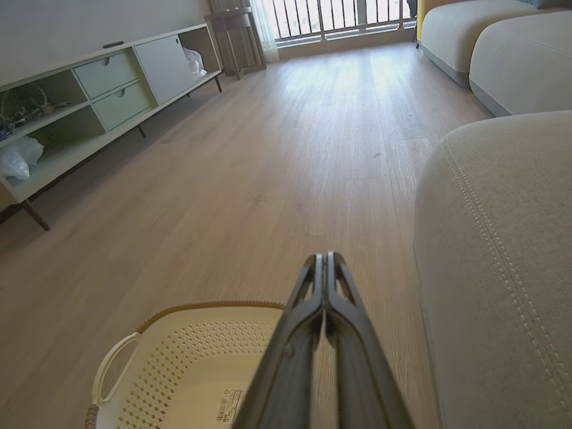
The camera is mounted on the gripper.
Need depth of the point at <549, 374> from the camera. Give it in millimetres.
157 mm.
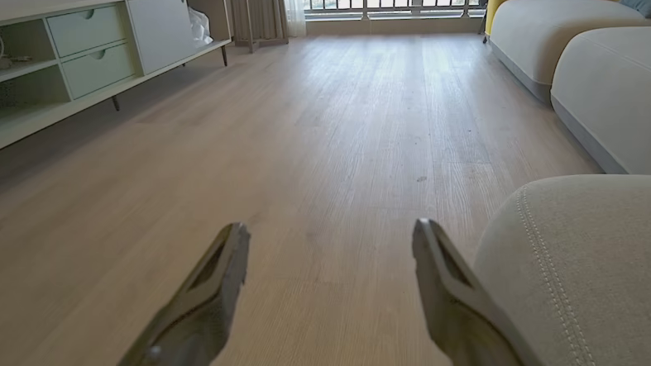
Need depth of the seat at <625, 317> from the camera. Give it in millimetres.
286 mm.
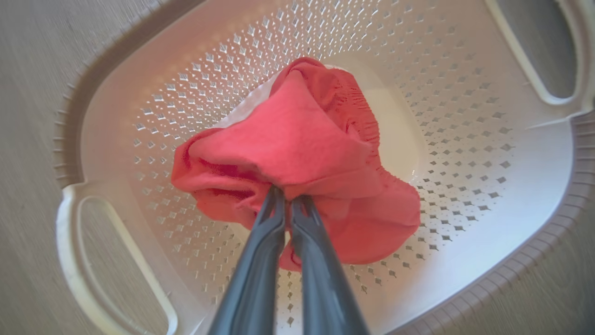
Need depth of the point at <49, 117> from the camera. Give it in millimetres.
299 mm.
